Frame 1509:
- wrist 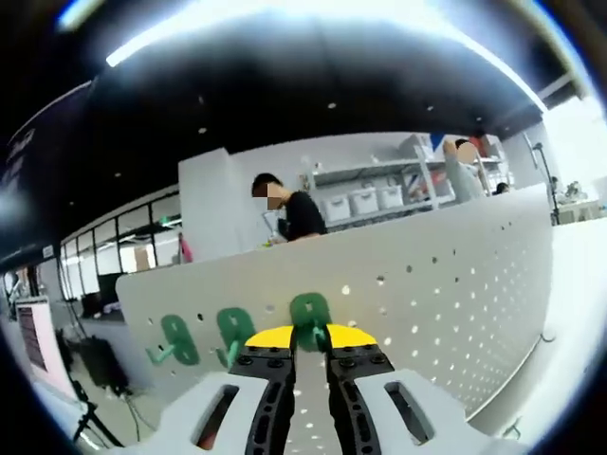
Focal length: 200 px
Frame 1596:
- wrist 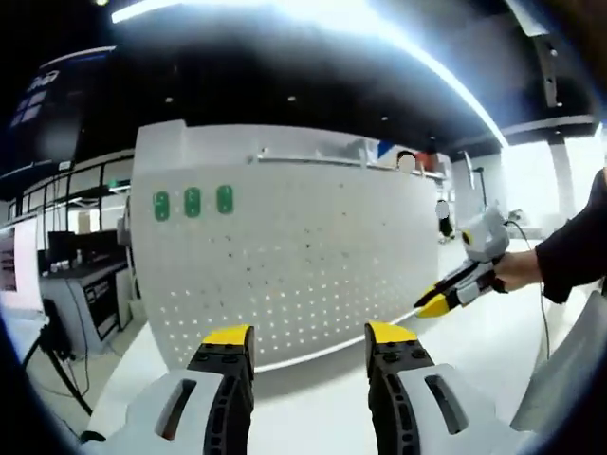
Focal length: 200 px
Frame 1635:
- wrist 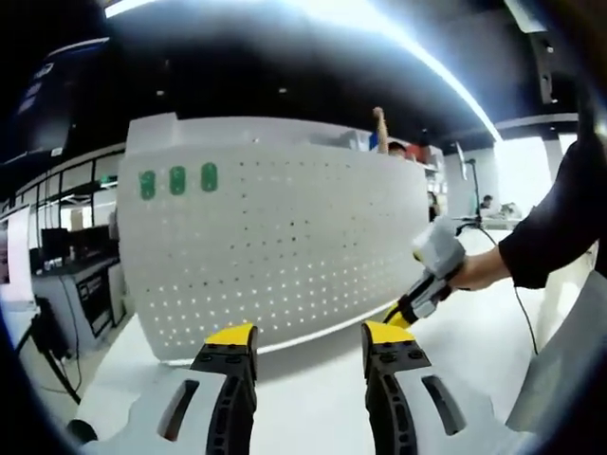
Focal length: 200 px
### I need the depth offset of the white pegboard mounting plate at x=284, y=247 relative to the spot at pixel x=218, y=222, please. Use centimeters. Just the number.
5

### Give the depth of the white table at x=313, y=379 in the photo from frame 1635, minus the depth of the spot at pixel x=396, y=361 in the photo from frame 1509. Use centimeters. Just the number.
12

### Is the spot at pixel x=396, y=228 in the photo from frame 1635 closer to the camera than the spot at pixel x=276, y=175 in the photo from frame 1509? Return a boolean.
true

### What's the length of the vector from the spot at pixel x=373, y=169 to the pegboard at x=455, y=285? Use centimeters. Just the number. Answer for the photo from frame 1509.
246

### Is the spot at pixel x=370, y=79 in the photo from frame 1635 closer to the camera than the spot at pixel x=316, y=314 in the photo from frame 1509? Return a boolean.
false

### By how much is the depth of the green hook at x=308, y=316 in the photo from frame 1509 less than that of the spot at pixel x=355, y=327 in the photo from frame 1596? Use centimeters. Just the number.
26

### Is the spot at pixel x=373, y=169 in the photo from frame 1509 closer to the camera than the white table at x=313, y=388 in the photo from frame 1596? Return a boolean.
false

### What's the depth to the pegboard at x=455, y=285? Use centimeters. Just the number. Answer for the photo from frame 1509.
14

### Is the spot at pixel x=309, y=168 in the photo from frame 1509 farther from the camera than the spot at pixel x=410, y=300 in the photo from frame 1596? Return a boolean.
true

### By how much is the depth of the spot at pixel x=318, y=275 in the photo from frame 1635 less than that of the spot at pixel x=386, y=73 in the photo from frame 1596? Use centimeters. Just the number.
142

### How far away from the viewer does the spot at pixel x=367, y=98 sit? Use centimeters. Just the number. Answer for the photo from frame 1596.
228

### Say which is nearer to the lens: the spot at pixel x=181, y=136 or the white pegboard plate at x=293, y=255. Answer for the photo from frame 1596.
white pegboard plate at x=293, y=255

